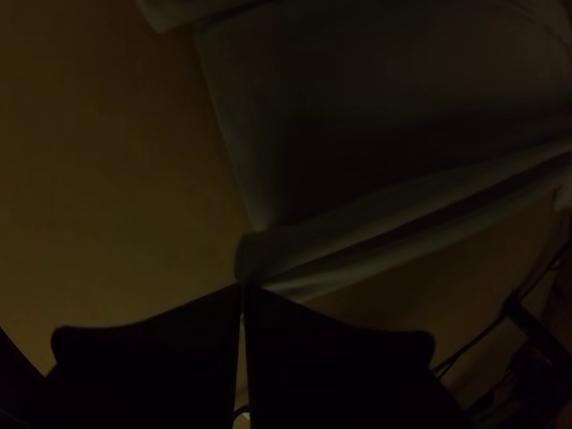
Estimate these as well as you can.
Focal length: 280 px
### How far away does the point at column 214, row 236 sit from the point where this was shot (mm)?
165 mm

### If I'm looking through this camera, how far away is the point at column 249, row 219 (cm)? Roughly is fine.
16 cm

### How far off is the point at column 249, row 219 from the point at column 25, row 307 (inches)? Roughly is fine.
9 in

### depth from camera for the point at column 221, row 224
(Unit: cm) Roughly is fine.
16 cm

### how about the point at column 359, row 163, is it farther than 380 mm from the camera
no

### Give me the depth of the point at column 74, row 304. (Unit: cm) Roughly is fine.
16 cm

